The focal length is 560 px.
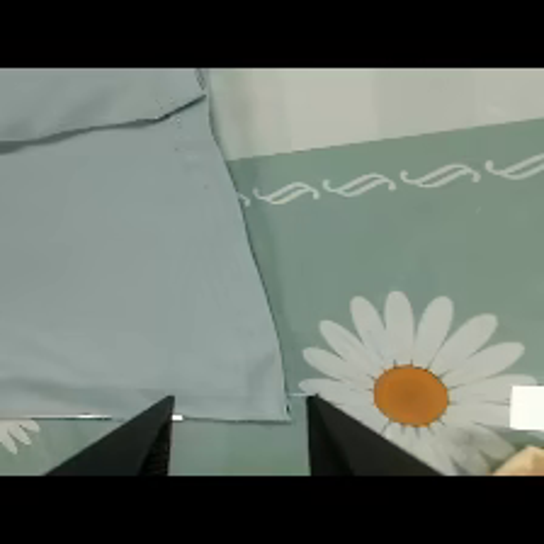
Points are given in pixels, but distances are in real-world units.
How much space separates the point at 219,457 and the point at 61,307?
14.4cm

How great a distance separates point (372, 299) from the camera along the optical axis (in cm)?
28.8

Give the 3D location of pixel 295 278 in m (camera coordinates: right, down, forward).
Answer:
(0.031, -0.013, 0.297)

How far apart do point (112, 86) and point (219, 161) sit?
0.066m

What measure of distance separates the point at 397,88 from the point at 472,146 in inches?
1.63

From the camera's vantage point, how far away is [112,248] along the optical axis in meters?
0.329

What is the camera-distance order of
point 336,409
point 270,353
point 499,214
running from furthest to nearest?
1. point 270,353
2. point 499,214
3. point 336,409

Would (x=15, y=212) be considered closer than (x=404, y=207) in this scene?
No

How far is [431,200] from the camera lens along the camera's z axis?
0.845 ft

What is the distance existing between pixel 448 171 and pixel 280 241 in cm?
8.7

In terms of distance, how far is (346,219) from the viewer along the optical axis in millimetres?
275

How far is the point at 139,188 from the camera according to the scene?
1.001ft

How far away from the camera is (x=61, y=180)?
0.320m

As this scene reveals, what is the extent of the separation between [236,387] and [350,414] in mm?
70

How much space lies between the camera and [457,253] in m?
0.264

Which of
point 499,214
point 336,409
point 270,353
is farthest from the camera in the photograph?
point 270,353

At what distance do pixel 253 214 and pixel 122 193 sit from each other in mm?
77

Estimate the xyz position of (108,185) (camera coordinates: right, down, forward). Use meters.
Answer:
(-0.072, -0.066, 0.311)

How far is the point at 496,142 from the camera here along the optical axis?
0.239 meters

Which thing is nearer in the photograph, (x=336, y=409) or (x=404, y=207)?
(x=336, y=409)

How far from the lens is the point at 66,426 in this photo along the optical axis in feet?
1.325

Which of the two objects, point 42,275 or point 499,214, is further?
point 42,275

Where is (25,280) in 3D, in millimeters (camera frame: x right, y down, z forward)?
(-137, -15, 363)
